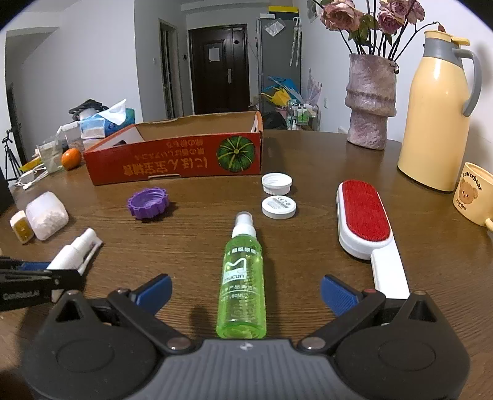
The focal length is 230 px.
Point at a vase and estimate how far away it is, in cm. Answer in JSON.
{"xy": [370, 99], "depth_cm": 41.9}
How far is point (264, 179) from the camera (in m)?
0.31
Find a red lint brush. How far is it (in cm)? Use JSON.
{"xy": [365, 231], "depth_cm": 19.4}
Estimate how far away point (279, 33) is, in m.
2.14
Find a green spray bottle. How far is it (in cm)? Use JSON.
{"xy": [242, 295], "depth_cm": 14.2}
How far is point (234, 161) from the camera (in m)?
0.35
